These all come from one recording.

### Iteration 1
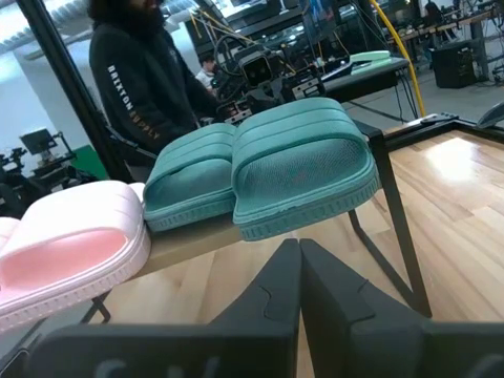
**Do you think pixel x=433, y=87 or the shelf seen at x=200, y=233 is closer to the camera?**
the shelf seen at x=200, y=233


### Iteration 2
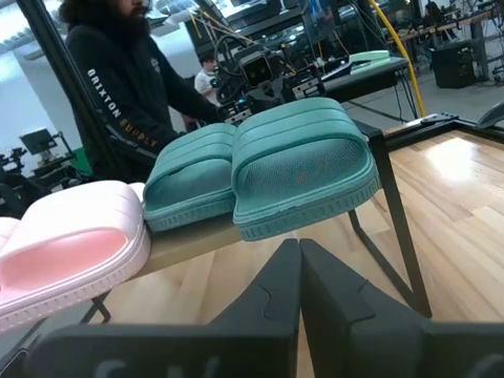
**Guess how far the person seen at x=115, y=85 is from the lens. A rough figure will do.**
751 mm

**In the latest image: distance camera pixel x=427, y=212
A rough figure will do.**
460 mm

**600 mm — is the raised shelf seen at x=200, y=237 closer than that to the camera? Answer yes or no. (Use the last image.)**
yes

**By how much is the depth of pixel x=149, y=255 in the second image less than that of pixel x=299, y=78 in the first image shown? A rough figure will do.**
322 mm

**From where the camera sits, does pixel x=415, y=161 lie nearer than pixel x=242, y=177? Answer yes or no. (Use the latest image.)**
no

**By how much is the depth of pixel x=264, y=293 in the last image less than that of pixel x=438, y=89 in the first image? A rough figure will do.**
4881 mm

